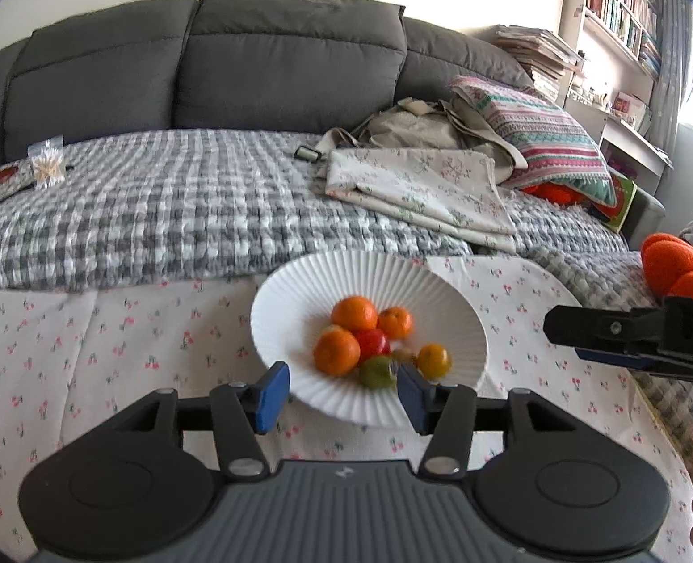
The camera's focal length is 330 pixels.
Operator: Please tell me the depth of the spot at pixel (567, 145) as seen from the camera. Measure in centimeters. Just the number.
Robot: 56.7
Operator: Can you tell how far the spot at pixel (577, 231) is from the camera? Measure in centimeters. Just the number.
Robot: 57.8
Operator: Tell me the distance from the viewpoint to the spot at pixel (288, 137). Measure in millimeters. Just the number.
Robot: 717
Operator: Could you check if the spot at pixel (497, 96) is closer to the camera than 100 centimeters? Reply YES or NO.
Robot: YES.
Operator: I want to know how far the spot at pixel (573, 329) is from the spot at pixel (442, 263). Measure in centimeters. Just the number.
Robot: 28.2
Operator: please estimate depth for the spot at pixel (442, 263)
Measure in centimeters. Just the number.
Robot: 41.3
